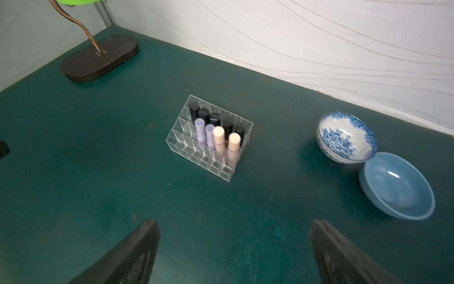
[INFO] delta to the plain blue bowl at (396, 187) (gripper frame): Right by 33.6 cm, down by 14.3 cm and forward by 19.0 cm.
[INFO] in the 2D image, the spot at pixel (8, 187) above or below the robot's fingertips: Above.
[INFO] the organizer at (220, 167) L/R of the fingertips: Left.
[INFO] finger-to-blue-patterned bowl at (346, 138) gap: 38.3 cm.
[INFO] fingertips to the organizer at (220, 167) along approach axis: 21.7 cm.
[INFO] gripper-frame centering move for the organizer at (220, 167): Left by 2.7 cm and down by 11.6 cm.
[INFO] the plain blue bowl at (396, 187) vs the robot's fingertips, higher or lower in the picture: Higher.
